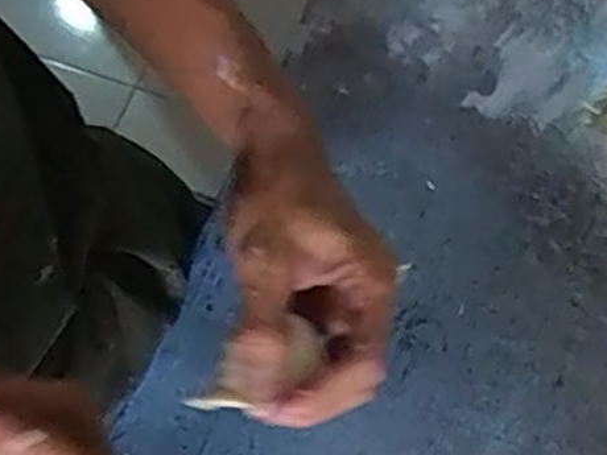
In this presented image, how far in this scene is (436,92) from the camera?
556 mm

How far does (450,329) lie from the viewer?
501 mm

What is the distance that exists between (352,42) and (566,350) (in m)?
0.249

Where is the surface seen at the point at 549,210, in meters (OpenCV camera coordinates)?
(0.154, -0.011, 0.518)

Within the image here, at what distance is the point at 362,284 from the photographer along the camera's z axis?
0.363 meters

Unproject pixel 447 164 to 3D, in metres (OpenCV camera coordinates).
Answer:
(0.092, -0.040, 0.538)

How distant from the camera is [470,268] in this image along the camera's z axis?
511 millimetres

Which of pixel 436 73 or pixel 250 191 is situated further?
pixel 436 73

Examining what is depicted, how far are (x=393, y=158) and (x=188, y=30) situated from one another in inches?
6.98

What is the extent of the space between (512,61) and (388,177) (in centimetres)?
11.8

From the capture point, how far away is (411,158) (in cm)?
54.4

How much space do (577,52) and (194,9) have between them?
274 mm

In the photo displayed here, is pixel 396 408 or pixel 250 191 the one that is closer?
pixel 250 191

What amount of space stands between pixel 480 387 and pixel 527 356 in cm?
3.3

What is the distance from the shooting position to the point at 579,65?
0.554 m

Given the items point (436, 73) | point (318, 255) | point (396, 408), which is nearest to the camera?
point (318, 255)

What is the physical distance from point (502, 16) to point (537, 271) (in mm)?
183

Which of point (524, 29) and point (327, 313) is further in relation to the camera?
point (524, 29)

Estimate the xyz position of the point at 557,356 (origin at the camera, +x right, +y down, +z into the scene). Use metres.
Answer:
(0.151, 0.077, 0.488)

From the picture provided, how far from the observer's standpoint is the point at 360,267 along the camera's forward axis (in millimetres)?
366

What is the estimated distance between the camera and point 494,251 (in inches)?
20.21

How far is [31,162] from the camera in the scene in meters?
0.395

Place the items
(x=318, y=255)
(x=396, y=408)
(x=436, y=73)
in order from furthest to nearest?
(x=436, y=73)
(x=396, y=408)
(x=318, y=255)
